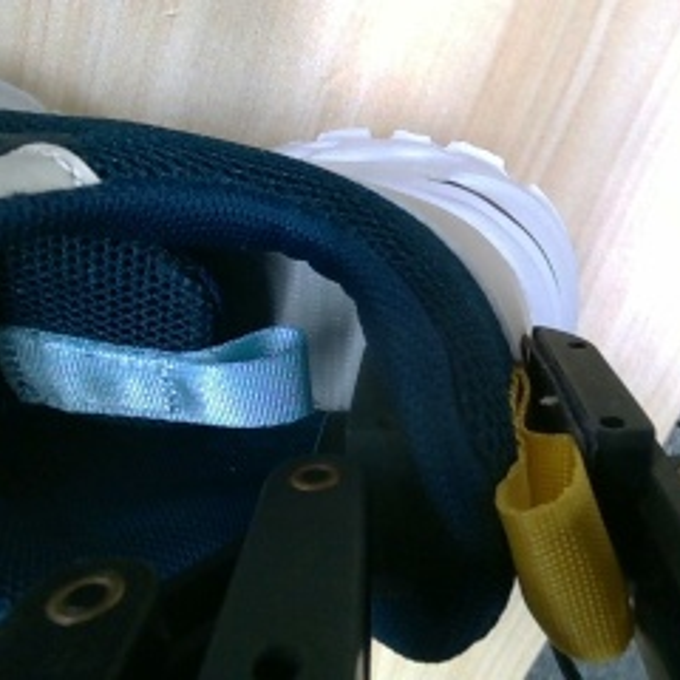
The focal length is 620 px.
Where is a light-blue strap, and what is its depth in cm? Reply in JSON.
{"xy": [230, 386], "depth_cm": 10.1}
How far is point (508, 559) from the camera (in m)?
0.080
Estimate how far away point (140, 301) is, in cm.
9.3
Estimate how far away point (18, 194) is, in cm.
8.1
